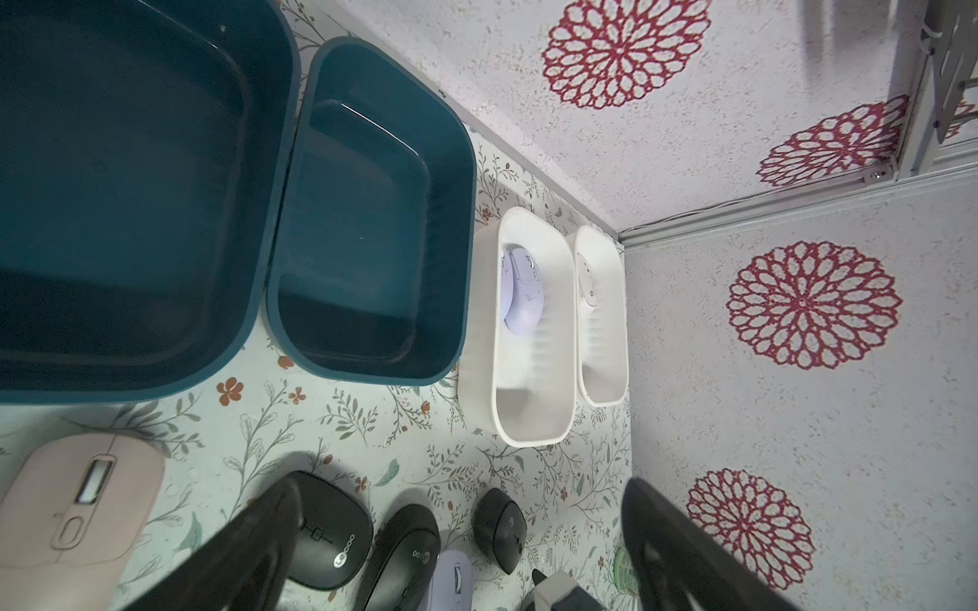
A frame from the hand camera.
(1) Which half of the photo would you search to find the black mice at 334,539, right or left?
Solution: Left
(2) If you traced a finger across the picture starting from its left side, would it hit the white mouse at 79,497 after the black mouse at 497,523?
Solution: No
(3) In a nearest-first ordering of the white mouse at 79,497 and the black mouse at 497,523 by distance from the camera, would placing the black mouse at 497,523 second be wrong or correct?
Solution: Correct
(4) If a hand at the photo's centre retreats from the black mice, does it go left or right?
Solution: Right
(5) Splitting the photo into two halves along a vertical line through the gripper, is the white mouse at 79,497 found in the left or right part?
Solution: Left
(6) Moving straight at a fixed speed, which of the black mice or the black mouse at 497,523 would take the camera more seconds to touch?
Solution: The black mouse
